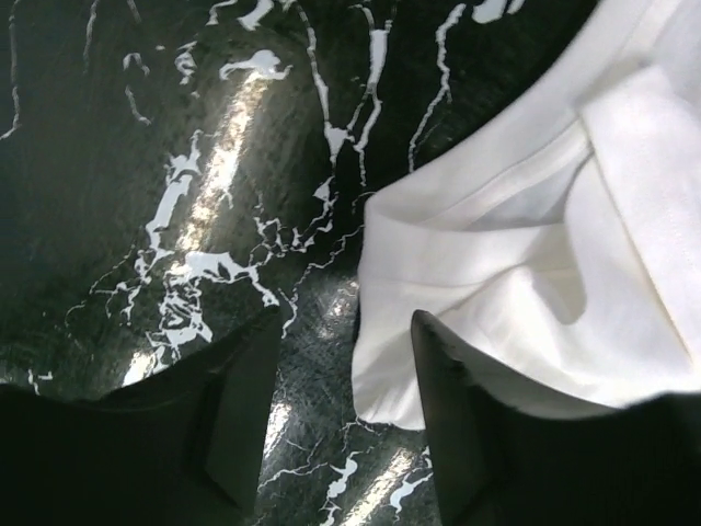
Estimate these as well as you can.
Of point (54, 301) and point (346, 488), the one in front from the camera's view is point (54, 301).
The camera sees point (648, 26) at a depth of 14.0 centimeters.
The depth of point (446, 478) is 10.3 centimeters.
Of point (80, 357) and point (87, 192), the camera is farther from point (80, 357).
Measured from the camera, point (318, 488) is 22.1 centimeters away.
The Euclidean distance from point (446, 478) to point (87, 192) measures 15.8 centimeters.
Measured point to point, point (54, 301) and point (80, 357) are 2.8 centimeters apart.
